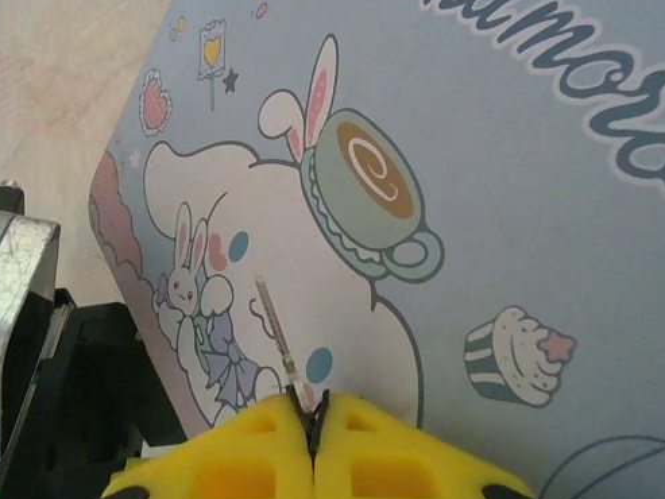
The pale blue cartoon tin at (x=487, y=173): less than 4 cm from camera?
No
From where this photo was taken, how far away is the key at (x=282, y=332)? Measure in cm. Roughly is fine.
11
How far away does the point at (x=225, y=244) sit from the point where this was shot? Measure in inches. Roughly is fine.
5
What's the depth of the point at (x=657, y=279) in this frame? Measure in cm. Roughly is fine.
7
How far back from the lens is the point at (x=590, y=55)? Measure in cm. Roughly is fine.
7
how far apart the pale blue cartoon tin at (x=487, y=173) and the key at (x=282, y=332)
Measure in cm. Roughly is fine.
5
